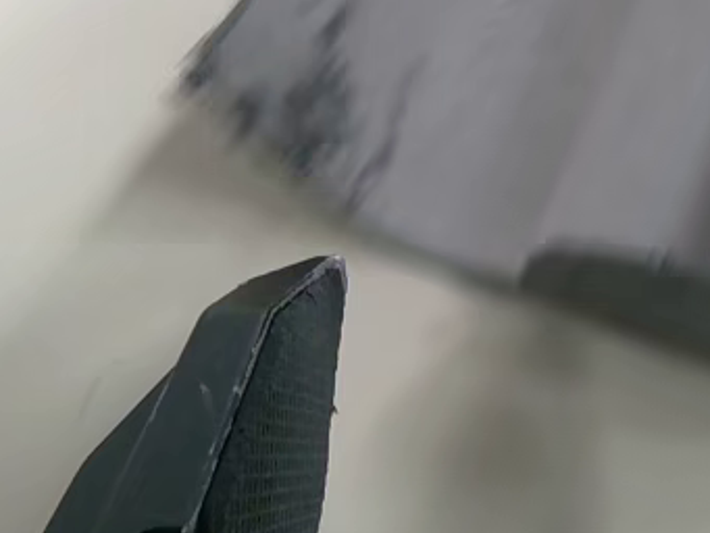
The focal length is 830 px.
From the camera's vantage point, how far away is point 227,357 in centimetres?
7.6

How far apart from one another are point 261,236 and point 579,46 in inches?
2.74

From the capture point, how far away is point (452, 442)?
129 mm

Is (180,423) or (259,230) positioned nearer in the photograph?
(180,423)

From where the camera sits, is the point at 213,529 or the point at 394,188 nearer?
the point at 213,529

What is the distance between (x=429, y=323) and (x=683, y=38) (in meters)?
0.073

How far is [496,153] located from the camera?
0.477 ft

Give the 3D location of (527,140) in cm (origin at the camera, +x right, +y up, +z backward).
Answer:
(3.1, 2.3, -14.5)

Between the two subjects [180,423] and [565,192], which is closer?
[180,423]

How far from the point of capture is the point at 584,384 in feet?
0.428

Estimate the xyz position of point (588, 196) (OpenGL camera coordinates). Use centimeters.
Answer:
(3.9, 1.2, -13.6)

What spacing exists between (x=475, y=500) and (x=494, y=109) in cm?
6.9

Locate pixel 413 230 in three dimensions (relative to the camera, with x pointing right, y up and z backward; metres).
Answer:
(0.010, 0.006, -0.145)

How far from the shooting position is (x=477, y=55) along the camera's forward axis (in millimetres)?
156

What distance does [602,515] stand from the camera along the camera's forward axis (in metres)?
0.120

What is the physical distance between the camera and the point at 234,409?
71 mm

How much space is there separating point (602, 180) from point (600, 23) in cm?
3.8

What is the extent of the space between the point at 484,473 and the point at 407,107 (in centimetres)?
6.6

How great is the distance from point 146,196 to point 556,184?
74 mm

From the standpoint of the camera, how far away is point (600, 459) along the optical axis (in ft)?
0.406

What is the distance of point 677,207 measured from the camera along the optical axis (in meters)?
0.132
